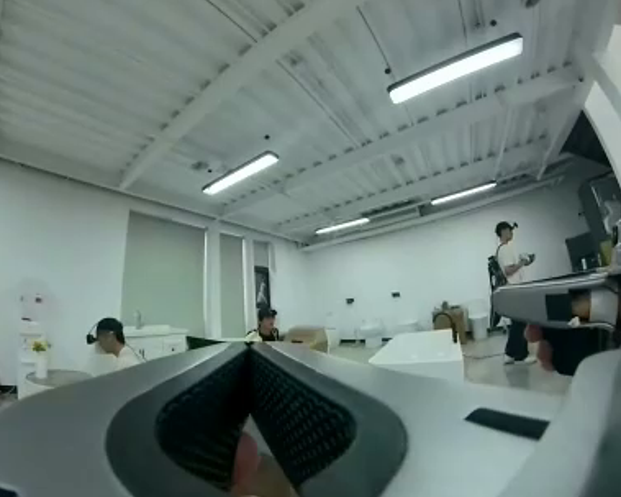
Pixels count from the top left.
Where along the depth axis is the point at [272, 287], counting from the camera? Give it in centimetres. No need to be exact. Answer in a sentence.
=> In camera coordinates, the point at [272, 287] has a depth of 568 centimetres.
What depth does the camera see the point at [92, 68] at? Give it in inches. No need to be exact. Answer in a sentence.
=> Relative to the camera, the point at [92, 68] sits at a depth of 44 inches.
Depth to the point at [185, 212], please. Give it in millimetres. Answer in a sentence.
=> Seen from the camera, the point at [185, 212] lies at a depth of 3851 millimetres.
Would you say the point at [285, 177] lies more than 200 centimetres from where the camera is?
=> Yes
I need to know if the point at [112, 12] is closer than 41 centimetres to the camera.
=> No
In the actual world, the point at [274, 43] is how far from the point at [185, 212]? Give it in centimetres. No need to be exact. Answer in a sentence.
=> Taking depth into account, the point at [274, 43] and the point at [185, 212] are 328 centimetres apart.
